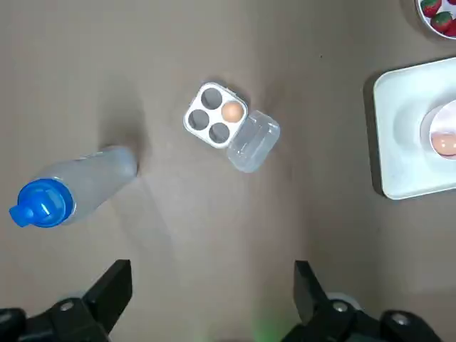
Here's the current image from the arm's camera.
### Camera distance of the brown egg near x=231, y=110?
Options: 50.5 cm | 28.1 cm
50.5 cm

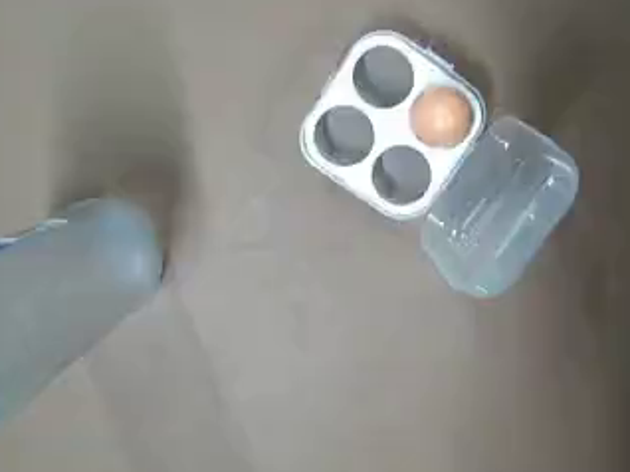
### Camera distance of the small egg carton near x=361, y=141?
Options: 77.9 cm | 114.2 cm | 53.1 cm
53.1 cm

